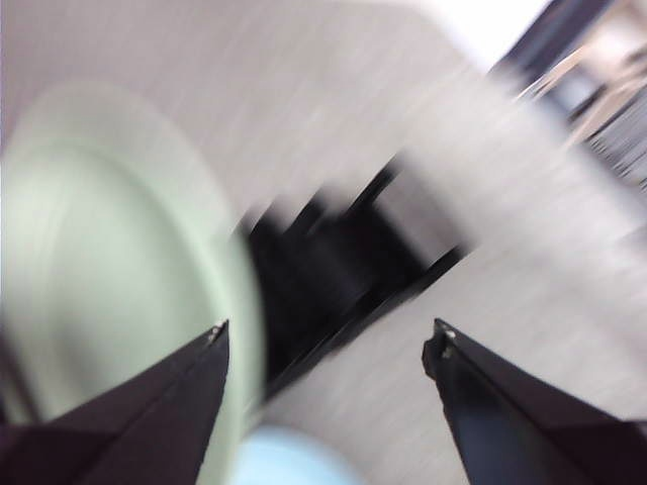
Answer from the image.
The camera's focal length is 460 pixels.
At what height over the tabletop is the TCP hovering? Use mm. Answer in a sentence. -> The tool tip's height over the tabletop is 218 mm.
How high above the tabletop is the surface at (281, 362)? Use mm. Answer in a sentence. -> The surface at (281, 362) is 41 mm above the tabletop.
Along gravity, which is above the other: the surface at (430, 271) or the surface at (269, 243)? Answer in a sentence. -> The one that's higher is the surface at (269, 243).
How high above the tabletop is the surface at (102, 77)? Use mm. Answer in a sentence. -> The surface at (102, 77) is 0 mm above the tabletop.
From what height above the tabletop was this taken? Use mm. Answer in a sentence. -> The camera is 329 mm above the tabletop.
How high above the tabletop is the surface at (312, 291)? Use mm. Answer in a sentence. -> The surface at (312, 291) is 72 mm above the tabletop.
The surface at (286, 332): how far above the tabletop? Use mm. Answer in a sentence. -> Measured up from the tabletop, the surface at (286, 332) is at 65 mm.
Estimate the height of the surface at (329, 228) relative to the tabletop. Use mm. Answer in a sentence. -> The surface at (329, 228) is 57 mm above the tabletop.
